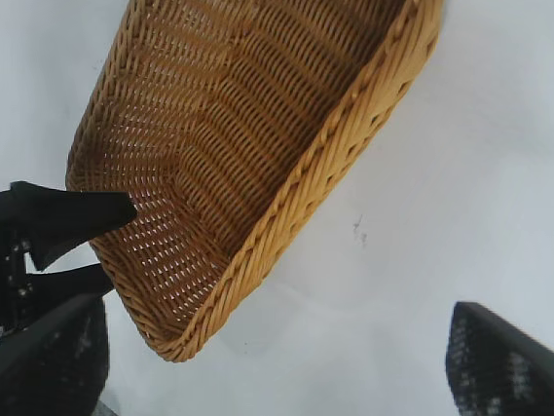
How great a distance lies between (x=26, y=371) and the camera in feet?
0.281

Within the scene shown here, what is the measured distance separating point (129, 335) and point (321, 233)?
229 mm

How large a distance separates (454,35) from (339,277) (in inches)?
5.95

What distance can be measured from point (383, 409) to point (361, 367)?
0.026 meters

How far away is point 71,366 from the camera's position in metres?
0.102

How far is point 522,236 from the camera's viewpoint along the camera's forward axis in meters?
0.245

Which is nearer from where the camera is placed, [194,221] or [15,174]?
[194,221]

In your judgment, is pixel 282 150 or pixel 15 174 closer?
pixel 282 150

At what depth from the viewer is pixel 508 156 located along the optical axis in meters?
0.246

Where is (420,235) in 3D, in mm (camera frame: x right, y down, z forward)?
(79, 15, 275)

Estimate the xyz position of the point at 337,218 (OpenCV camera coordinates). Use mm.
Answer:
(37, 7, 310)

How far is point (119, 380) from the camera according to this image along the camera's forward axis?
1.510 ft

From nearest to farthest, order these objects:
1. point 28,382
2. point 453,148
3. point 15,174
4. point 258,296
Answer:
point 28,382 → point 453,148 → point 258,296 → point 15,174

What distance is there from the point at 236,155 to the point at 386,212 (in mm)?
122

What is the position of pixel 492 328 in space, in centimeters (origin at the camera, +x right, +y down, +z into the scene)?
(4.4, 2.5, 10.3)

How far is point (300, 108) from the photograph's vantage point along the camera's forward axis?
321mm

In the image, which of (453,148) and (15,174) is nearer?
(453,148)

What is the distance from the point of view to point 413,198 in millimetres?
276

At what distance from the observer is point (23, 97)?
1.825 feet

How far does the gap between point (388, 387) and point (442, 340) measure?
1.80 inches

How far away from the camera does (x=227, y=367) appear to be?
1.231 ft

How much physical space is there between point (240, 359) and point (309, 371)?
0.062m

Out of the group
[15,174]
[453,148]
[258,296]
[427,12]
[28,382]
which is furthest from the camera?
[15,174]
